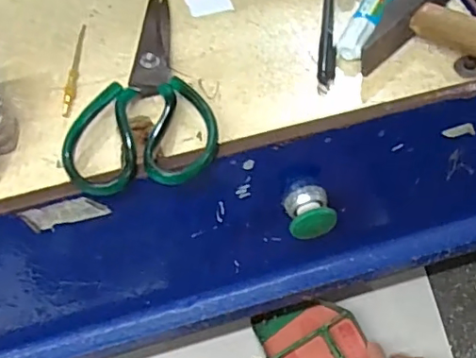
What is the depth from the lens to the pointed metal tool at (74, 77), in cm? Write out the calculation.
Opposite edges: (82, 25), (68, 117)
Actual size across the line of sight ≈ 7.5 cm
Size in the image = √((82 − 68)² + (117 − 25)²) = 93 px
Focal length ≈ 550 px
Depth = focal length × actual size ÷ size in the image = 550 × 7.5 ÷ 93 = 44.4 cm
